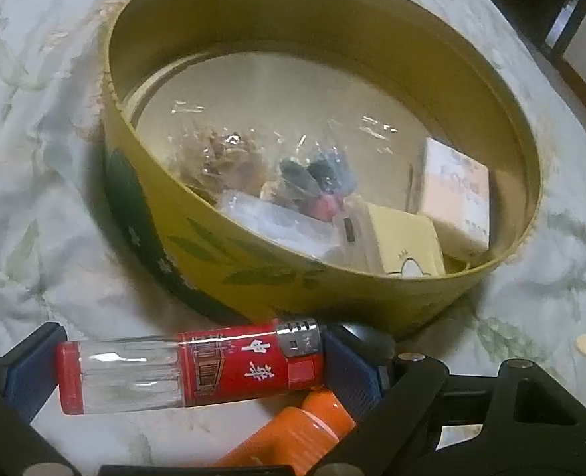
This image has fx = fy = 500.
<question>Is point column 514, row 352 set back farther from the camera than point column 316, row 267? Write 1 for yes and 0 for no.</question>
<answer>1</answer>
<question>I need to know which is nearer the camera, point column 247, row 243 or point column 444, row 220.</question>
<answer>point column 247, row 243</answer>
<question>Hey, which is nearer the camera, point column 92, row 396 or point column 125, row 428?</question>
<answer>point column 92, row 396</answer>
